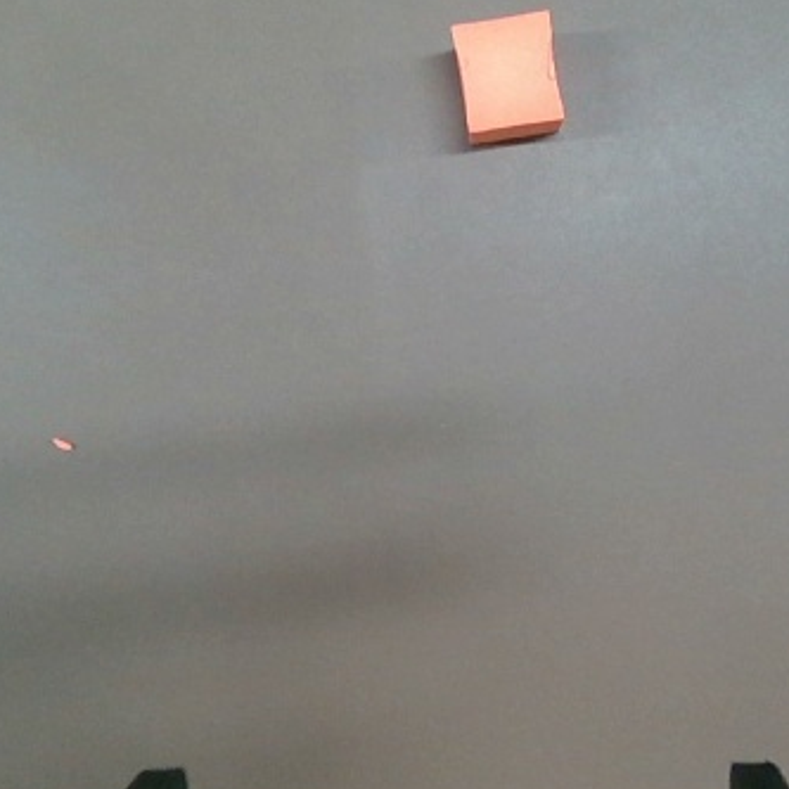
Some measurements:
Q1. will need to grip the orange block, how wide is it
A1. 6.1 cm

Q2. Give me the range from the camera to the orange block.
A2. 55.6 cm

